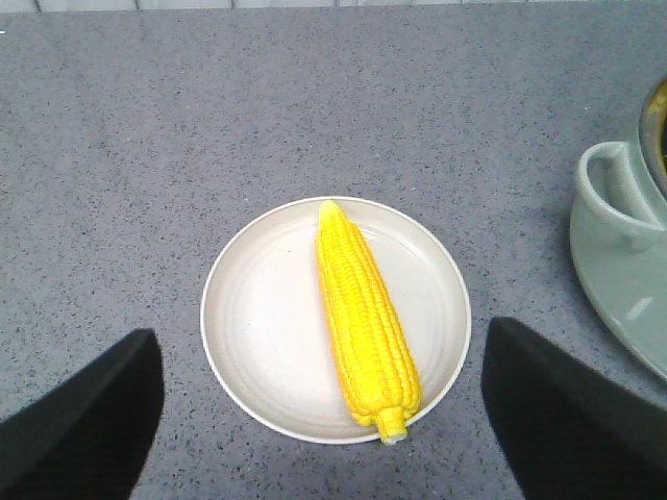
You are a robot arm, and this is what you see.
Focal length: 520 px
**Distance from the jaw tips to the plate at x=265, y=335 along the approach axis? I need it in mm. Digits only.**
226

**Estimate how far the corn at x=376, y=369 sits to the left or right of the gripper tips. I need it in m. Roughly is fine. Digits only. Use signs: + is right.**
+0.04

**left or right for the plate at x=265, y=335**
left

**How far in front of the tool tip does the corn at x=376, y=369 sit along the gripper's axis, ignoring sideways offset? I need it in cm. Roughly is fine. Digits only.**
16

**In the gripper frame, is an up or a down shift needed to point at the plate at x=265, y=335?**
down

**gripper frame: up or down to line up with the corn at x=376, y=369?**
down

